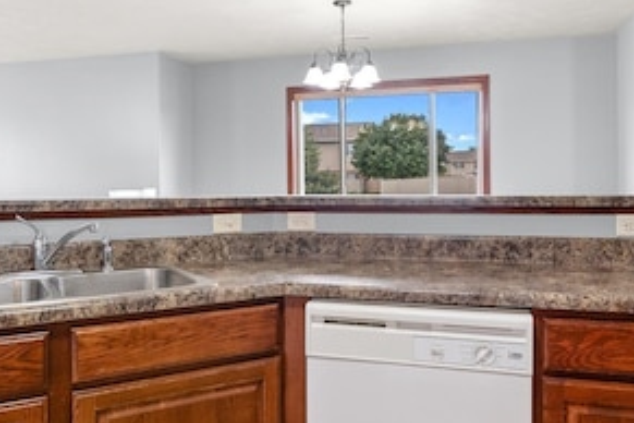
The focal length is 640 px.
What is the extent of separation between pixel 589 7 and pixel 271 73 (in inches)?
113

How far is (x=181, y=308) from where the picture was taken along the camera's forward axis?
1670mm

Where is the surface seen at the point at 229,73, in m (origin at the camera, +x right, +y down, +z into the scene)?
(-0.85, -1.35, 6.24)

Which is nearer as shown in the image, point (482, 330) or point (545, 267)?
point (482, 330)

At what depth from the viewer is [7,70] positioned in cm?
623

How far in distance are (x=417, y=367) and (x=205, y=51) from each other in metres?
4.66

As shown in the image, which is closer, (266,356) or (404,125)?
(266,356)

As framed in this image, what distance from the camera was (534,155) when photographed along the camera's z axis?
5458 mm

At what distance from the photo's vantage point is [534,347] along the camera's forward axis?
160 cm

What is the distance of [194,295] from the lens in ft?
5.51

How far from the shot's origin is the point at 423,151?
232 inches

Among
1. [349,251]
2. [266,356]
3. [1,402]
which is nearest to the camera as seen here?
[1,402]

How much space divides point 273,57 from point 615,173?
10.5ft

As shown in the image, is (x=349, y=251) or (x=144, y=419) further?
(x=349, y=251)

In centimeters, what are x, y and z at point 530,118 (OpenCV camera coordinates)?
(183, -79, 545)

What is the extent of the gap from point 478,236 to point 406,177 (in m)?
3.78

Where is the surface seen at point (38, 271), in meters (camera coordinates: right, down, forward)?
(-0.87, 0.19, 1.99)

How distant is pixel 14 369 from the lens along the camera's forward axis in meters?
1.46

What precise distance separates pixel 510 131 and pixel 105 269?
4.26 m

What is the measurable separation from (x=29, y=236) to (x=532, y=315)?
156 centimetres

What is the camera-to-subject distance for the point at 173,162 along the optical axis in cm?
599

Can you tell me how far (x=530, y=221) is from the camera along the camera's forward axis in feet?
7.21

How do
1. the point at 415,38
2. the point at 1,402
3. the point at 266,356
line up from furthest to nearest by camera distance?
the point at 415,38
the point at 266,356
the point at 1,402
